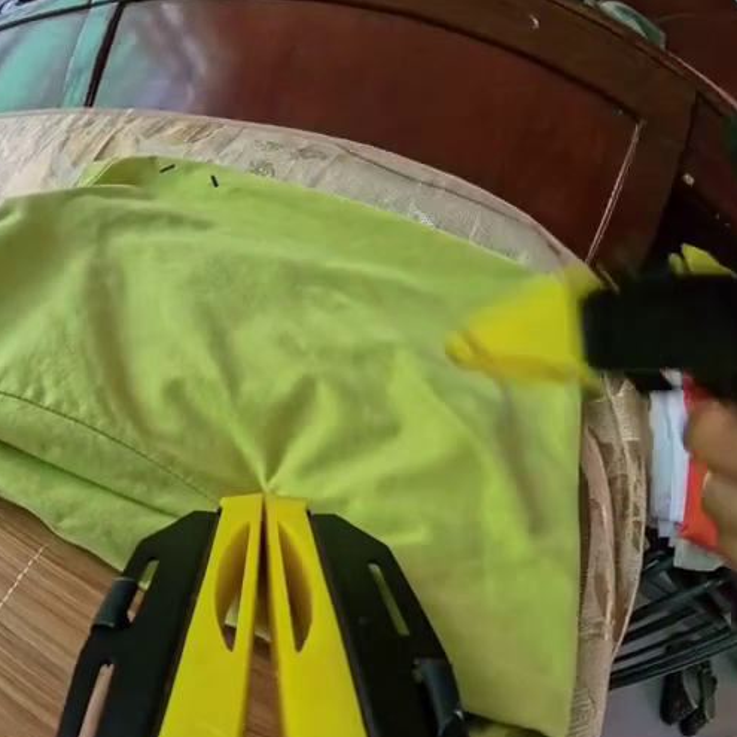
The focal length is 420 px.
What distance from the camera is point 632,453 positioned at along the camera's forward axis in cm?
29.7

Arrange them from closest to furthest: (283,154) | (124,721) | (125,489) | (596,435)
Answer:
(124,721), (125,489), (596,435), (283,154)

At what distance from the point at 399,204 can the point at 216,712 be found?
419mm

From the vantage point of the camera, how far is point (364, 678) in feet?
0.201

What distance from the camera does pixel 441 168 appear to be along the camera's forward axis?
47.8 centimetres

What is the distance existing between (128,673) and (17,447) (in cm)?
15.3

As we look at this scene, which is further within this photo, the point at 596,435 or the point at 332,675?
the point at 596,435

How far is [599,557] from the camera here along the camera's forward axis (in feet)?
0.710

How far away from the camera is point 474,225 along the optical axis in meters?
0.412

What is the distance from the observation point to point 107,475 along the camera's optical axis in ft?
0.486

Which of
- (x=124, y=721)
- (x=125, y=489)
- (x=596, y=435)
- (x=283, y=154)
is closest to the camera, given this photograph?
(x=124, y=721)

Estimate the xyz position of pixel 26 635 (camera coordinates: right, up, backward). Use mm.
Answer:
(-137, -100, -105)

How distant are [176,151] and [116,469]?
0.390 m

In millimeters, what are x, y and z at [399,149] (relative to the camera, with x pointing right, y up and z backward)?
(47, 256, -480)

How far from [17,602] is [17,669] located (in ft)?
0.101

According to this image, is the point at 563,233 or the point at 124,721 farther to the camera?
the point at 563,233

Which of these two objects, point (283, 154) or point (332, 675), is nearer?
point (332, 675)

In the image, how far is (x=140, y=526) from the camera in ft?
0.462

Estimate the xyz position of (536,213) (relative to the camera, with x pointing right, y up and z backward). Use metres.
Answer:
(0.192, 0.182, -0.469)

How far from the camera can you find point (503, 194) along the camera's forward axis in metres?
0.471

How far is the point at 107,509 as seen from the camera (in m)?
0.141

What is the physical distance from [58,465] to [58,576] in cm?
5.1

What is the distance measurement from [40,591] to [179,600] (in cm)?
12.1
